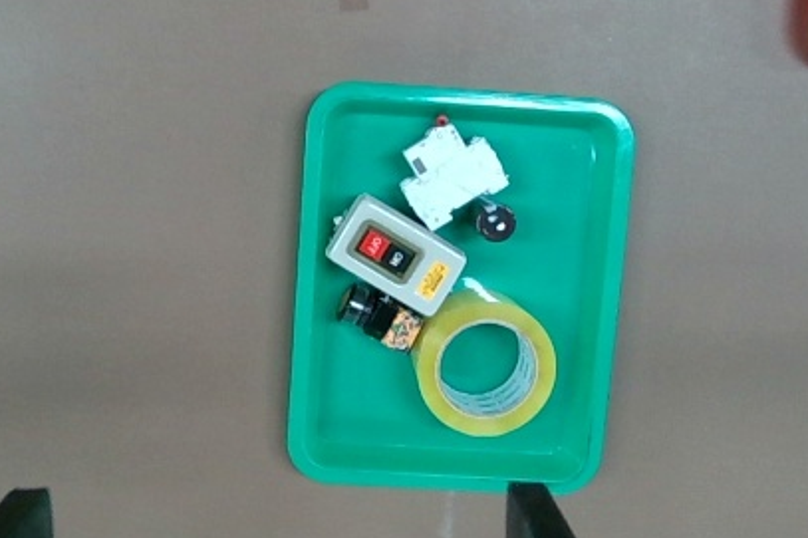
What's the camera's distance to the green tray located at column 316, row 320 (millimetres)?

632

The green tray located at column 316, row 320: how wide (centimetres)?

26.6

